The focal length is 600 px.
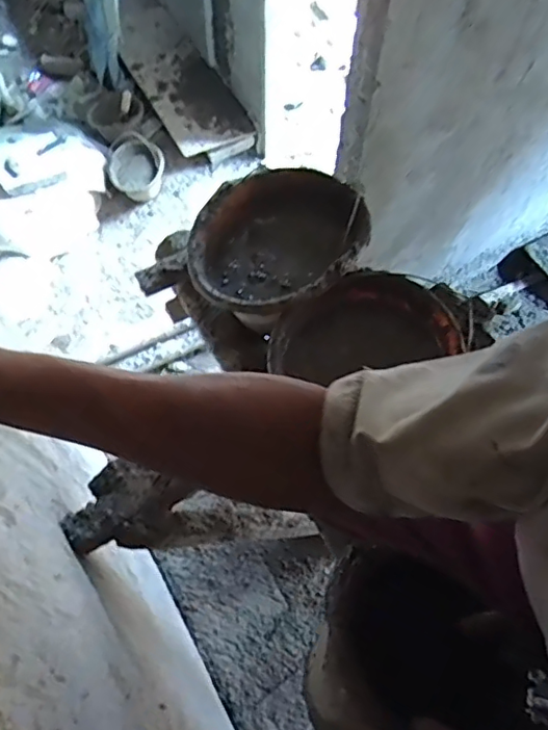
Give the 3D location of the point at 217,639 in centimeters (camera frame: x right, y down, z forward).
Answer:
(-19.0, 93.2, 206.5)

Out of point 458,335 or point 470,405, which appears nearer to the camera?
point 470,405

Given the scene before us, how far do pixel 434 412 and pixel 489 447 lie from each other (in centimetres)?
3.5

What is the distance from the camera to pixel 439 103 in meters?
1.564

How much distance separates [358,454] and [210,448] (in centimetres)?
8.7

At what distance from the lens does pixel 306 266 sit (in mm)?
891

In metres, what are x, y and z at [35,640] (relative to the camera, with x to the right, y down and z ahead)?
(-0.228, 0.264, 0.587)

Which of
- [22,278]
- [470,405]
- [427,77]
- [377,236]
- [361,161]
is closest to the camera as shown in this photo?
[470,405]

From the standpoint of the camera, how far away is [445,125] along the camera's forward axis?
5.403 ft

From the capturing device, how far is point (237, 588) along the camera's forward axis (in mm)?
2150

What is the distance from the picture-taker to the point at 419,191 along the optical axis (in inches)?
74.58

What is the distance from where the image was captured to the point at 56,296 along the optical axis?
2753mm

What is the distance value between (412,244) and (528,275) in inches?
33.99

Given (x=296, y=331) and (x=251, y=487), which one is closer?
(x=251, y=487)

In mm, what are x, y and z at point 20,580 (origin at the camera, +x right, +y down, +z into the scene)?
(-261, 222, 630)

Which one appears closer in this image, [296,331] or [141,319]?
[296,331]

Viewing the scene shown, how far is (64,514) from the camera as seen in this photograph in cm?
93.6

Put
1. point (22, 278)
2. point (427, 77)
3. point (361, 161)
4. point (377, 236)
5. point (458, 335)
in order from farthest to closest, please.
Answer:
point (22, 278), point (377, 236), point (361, 161), point (427, 77), point (458, 335)

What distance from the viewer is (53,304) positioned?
2734 mm

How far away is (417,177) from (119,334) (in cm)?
152.5

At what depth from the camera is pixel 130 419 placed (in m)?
0.345

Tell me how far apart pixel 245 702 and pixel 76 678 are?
5.091 ft

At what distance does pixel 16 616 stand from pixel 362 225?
2.025 feet
